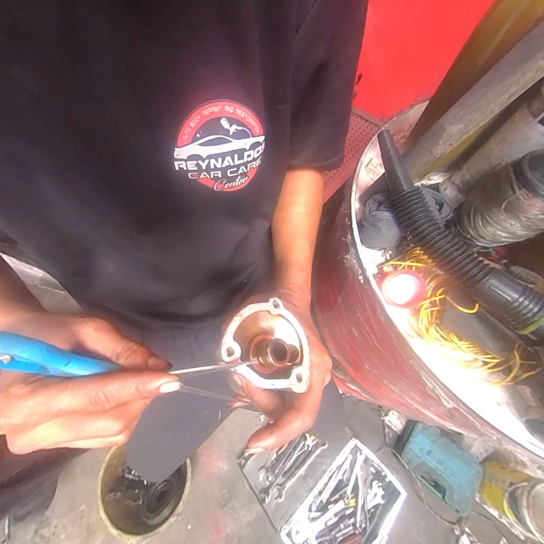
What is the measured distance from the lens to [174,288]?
0.273 m

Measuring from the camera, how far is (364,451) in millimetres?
878

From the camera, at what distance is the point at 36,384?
0.447 feet

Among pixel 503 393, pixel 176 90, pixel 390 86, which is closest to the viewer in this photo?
pixel 176 90

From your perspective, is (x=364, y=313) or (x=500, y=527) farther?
(x=500, y=527)

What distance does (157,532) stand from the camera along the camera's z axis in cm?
74.8

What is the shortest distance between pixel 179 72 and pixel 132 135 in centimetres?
5.4

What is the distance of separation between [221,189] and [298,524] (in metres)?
1.133

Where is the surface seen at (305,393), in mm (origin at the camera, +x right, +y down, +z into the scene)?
(25, 90, 170)

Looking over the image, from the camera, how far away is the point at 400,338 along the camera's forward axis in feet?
0.888

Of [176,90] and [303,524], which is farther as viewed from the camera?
[303,524]

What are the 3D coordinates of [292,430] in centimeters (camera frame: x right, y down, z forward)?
(1.4, 10.9, 15.7)

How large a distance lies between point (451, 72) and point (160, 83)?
0.287 metres

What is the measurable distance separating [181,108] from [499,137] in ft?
1.193

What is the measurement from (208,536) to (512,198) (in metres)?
1.309

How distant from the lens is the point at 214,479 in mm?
905

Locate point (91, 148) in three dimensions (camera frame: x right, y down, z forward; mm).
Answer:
(-129, -89, 164)

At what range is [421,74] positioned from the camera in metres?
0.601

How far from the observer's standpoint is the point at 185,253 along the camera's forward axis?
25.4 centimetres

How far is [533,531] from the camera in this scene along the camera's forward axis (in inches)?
29.60

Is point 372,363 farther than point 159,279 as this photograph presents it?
Yes

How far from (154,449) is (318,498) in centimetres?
75.8

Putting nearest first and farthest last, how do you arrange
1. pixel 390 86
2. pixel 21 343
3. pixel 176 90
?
1. pixel 21 343
2. pixel 176 90
3. pixel 390 86
